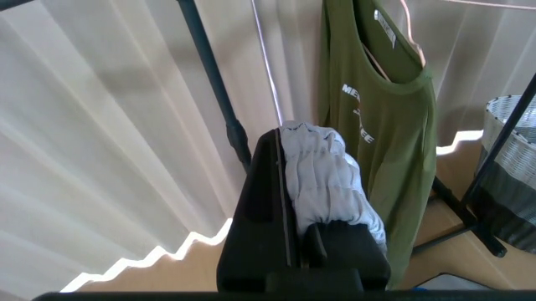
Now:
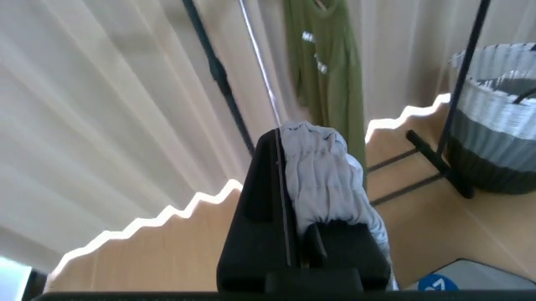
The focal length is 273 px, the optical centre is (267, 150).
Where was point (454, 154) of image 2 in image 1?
[482, 206]
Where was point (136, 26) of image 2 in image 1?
[130, 61]
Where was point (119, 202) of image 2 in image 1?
[102, 245]
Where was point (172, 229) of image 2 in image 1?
[162, 271]
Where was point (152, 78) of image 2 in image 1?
[147, 118]
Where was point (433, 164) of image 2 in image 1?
[456, 214]
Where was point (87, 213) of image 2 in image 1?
[63, 257]
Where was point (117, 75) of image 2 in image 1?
[105, 115]
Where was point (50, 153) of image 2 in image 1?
[18, 199]
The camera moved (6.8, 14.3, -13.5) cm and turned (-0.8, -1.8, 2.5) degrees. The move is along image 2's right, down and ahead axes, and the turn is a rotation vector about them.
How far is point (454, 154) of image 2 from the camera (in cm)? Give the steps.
Same point in image 1: (482, 206)
Lens distortion: small
Corrected for the turn = (482, 206) rotated by (0.8, 1.8, -2.5) degrees = (498, 194)
Shift in x = 498 − 454 = 44 px
Pixels from centre = 498 − 267 = 231 px
Depth = (focal length × move right − pixels from centre × move ahead) ÷ shift = (273 × 6.8 − 231 × (-13.5)) ÷ 44 = (1856.4 − (-3118.5)) ÷ 44 = 4974.9 ÷ 44 = 113.1 cm
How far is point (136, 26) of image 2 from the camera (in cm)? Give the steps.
Same point in image 1: (130, 61)
Lens distortion: small
Corrected for the turn = (130, 61) rotated by (0.8, 1.8, -2.5) degrees = (136, 64)
Shift in y = 64 − 26 = 38 px
Pixels from centre = 64 − 150 = -86 px
Depth = (focal length × move down − pixels from centre × move ahead) ÷ shift = (273 × 14.3 − (-86) × (-13.5)) ÷ 38 = (3903.9 − 1161) ÷ 38 = 2742.9 ÷ 38 = 72.2 cm
